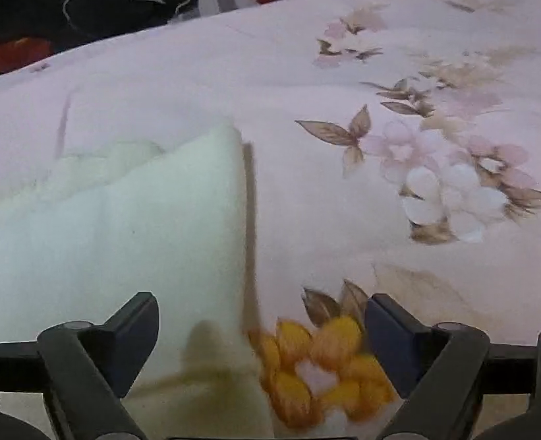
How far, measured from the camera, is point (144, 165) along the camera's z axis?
11.61 inches

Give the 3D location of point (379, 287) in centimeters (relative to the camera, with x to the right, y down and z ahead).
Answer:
(5.0, 3.2, 22.3)

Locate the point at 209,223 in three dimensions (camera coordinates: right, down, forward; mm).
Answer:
(-31, 2, 253)

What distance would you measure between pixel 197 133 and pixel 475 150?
0.178 m

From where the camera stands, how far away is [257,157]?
0.974ft

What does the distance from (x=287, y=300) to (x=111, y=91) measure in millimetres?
251

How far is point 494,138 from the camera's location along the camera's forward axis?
0.283m

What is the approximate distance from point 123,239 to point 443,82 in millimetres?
244

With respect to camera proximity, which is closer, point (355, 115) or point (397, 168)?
point (397, 168)

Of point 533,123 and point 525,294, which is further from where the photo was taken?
point 533,123

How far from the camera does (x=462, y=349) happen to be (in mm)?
87

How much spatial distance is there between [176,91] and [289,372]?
0.246 metres

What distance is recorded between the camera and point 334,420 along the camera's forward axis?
17.8 cm

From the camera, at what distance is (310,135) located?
0.311m

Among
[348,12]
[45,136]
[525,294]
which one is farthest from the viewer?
[348,12]

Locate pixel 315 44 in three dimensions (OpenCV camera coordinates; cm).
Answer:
(3.8, -14.6, 39.2)

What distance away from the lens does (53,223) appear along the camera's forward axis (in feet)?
0.880

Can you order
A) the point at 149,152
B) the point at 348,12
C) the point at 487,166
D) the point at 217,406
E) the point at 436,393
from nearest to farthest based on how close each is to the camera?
the point at 436,393, the point at 217,406, the point at 487,166, the point at 149,152, the point at 348,12

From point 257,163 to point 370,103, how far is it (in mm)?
94

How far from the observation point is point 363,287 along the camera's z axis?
8.82 inches

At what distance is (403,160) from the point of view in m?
0.282

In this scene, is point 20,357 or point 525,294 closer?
point 20,357

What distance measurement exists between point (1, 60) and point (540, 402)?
1238 millimetres
